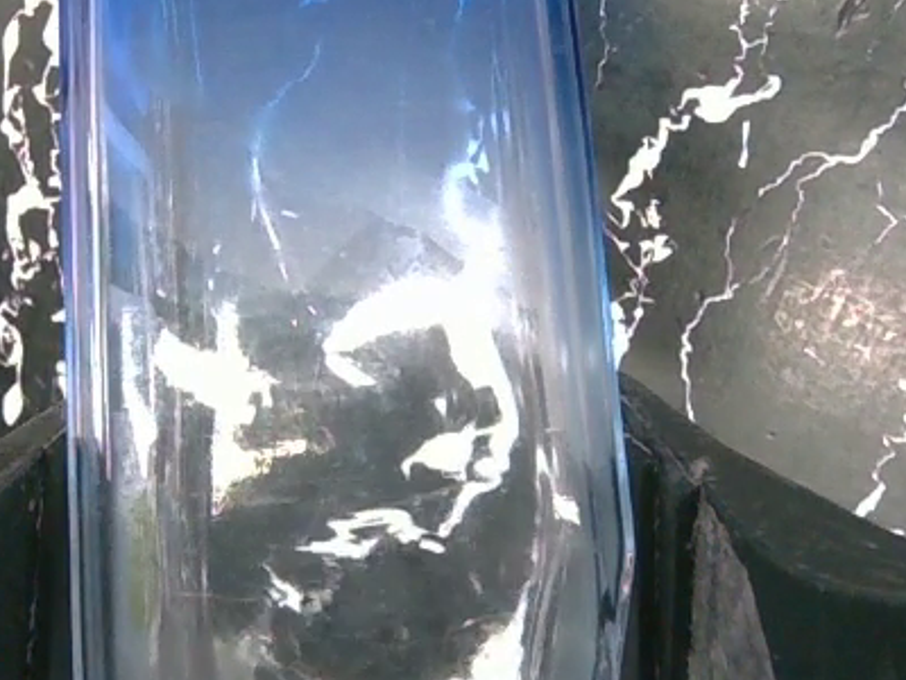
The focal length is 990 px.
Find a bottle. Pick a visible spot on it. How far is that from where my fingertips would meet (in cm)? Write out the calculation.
Where the fingertips would meet: at (371, 389), depth ≈ 14.9 cm
Bottle: at (352, 479), depth ≈ 10.2 cm
Ahead = object depth - fingertip depth = 10.2 - 14.9 = -4.7 cm
Right of the fingertips ≈ 0.0 cm
Down from the fingertips ≈ 0.4 cm
Straight-line distance = sqrt(ahead^2 + right^2 + down^2) = sqrt((-4.7)^2 + 0.0^2 + 0.4^2) = 4.7 cm
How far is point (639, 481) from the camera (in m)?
0.105
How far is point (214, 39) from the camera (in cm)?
10.9
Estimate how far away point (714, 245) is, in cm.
25.0
